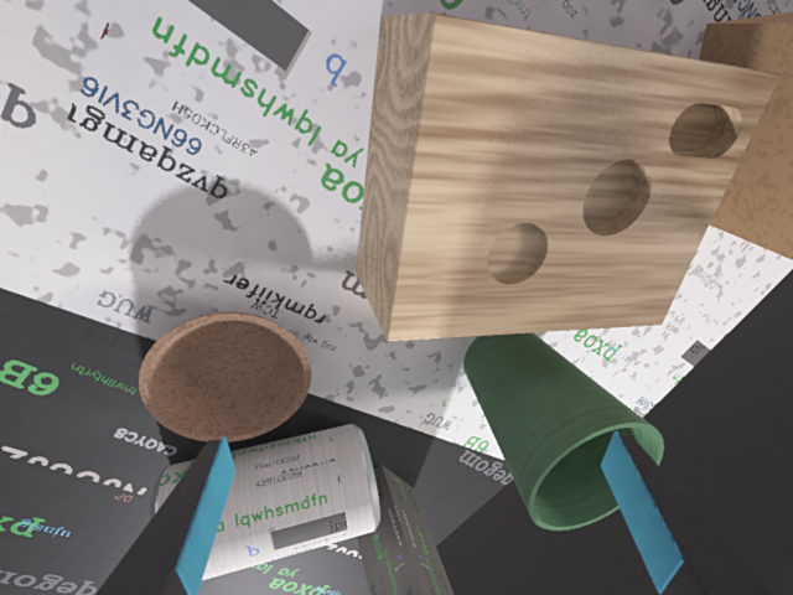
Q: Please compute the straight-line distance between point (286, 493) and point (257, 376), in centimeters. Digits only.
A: 6.8
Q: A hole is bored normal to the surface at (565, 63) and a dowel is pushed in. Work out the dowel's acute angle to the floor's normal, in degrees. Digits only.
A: 0
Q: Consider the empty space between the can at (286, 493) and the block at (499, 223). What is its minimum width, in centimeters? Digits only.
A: 9.6
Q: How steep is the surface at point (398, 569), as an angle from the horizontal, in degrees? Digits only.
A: 90
